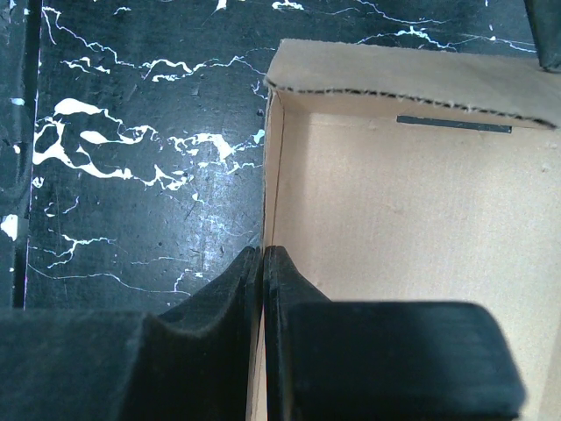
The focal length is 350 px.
Between the spot at pixel (462, 387) and the spot at pixel (538, 396), the lens is nearest to the spot at pixel (462, 387).
The distance from the camera to the spot at pixel (122, 147) is 191 millimeters.
As the crow flies, the spot at pixel (538, 396) to the spot at pixel (462, 387) is 225 millimeters.
Measured from the camera, the spot at pixel (456, 173) is 175 millimeters away.
The segment joining the spot at pixel (122, 147) and the spot at pixel (26, 288) has a length of 104 millimeters.
The distance from the camera to the spot at pixel (530, 247) comes out to 178 millimeters.
From the spot at pixel (456, 173) to the spot at pixel (530, 247) it is 56 millimeters.
In this image, the depth of the spot at pixel (17, 257) is roughly 204 millimeters.
